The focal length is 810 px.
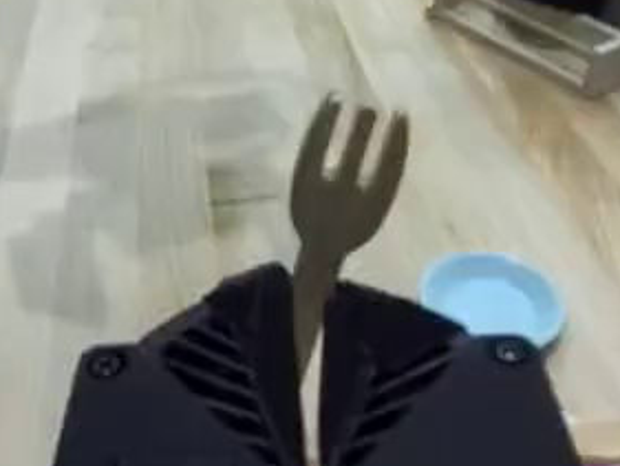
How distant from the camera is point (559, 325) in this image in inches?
16.75

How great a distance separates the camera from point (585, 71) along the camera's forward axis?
0.620m

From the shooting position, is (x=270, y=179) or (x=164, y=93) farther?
(x=164, y=93)

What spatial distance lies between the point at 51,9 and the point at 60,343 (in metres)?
0.413

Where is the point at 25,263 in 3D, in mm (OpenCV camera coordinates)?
(-165, 18, 467)

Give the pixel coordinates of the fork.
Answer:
(345, 206)

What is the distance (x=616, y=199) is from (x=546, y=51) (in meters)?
0.189

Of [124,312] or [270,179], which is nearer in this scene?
[124,312]

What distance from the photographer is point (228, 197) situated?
0.521 m

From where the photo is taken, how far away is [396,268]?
472mm

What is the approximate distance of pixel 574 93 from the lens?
2.089 ft

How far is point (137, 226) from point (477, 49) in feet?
1.160

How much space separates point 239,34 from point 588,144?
308mm

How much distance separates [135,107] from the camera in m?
0.602

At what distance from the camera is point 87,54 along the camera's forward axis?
2.179 feet

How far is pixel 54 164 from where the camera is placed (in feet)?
1.782

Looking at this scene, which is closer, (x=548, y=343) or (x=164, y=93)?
(x=548, y=343)

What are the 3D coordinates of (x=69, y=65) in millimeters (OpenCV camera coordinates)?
(-195, -136, 650)
